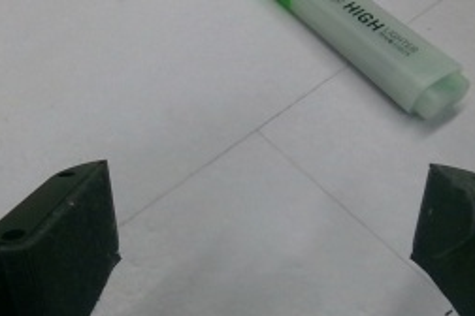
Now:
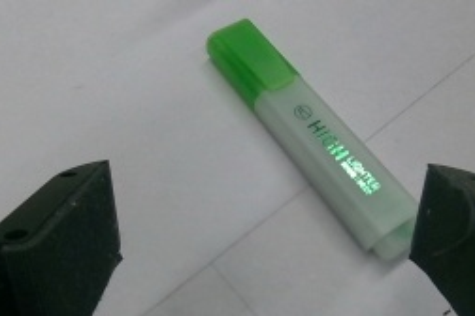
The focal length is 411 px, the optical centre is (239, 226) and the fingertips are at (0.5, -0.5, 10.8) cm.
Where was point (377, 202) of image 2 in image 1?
[416, 61]
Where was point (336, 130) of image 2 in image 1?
[371, 9]
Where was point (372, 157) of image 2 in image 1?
[408, 29]
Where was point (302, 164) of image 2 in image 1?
[338, 43]
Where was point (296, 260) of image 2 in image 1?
[339, 125]
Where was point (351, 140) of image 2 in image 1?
[386, 16]
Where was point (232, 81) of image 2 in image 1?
out of view
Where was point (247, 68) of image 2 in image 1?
out of view
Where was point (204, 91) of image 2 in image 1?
out of view
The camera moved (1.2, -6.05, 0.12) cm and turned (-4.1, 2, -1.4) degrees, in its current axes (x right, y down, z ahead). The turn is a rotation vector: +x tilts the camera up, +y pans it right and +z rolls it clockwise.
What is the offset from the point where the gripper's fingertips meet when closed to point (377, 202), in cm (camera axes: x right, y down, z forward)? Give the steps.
In image 1: (416, 61)
Lens distortion: small
With the camera's turn undone = (416, 61) rotated by (4.1, -2, 1.4) degrees = (409, 33)
Parallax in y = 33 − 202 = -169 px
Pixels from centre = 33 − 226 = -193 px
Depth = (focal length × move down − pixels from centre × move ahead) ÷ parallax = (411 × (-6.05) − (-193) × 0.12) ÷ (-169) = (-2486.55 − (-23.16)) ÷ (-169) = -2463.39 ÷ (-169) = 14.6 cm
Right of the camera = (x − centre x) × depth ÷ focal length = (377 − 239) × 14.6 ÷ 411 = 4.9 cm
Down from the camera = (y − centre y) × depth ÷ focal length = (202 − 226) × 14.6 ÷ 411 = -0.9 cm
From the fingertips = (right, down, depth) − fingertips = (4.9, -0.9, 14.6) − (0.5, -0.5, 10.8) = (4.4, -0.4, 3.8) cm
Would closing now pinch that exact spot? no
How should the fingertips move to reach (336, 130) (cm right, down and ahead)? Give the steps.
In image 1: (371, 9)
Lens distortion: small
With the camera's turn undone = (371, 9) rotated by (4.1, -2, 1.4) degrees = (366, -24)
Parallax in y = -24 − 130 = -154 px
Pixels from centre = -24 − 226 = -250 px
Depth = (focal length × move down − pixels from centre × move ahead) ÷ parallax = (411 × (-6.05) − (-250) × 0.12) ÷ (-154) = (-2486.55 − (-30)) ÷ (-154) = -2456.55 ÷ (-154) = 16.0 cm
Right of the camera = (x − centre x) × depth ÷ focal length = (336 − 239) × 16.0 ÷ 411 = 3.8 cm
Down from the camera = (y − centre y) × depth ÷ focal length = (130 − 226) × 16.0 ÷ 411 = -3.7 cm
From the fingertips = (right, down, depth) − fingertips = (3.8, -3.7, 16.0) − (0.5, -0.5, 10.8) = (3.3, -3.2, 5.2) cm
Would closing now pinch that exact spot? no
